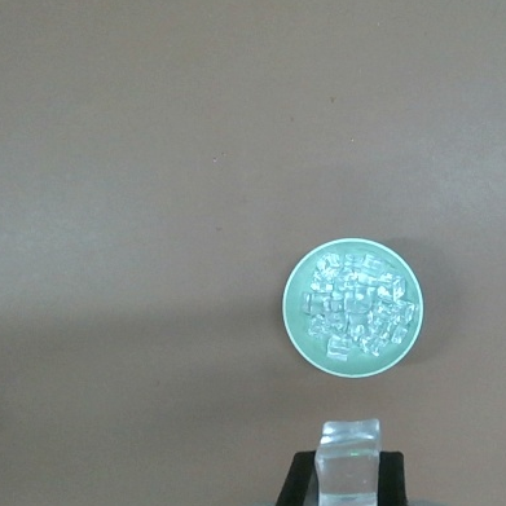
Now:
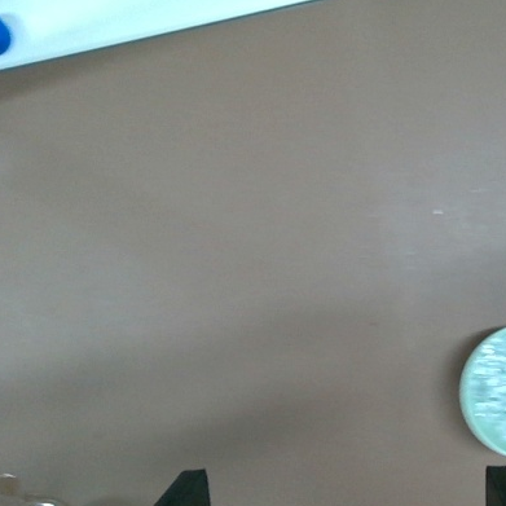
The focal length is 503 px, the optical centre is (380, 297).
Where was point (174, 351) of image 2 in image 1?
[24, 237]
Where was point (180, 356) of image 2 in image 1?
[30, 243]
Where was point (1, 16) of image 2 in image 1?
out of view
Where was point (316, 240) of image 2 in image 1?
[168, 140]
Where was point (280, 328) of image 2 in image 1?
[127, 225]
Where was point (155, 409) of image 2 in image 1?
[4, 292]
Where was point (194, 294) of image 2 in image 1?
[47, 182]
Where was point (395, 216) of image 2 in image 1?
[248, 124]
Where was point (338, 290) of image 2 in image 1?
[186, 194]
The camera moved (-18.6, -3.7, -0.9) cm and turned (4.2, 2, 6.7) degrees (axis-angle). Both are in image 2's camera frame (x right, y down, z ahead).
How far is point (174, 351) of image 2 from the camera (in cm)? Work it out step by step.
Same point in image 1: (24, 237)
Lens distortion: too large to triangulate
Depth by eye ≈ 53.5 cm
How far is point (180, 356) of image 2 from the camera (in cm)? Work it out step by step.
Same point in image 1: (30, 243)
Lens distortion: too large to triangulate
Depth by eye ≈ 53.5 cm
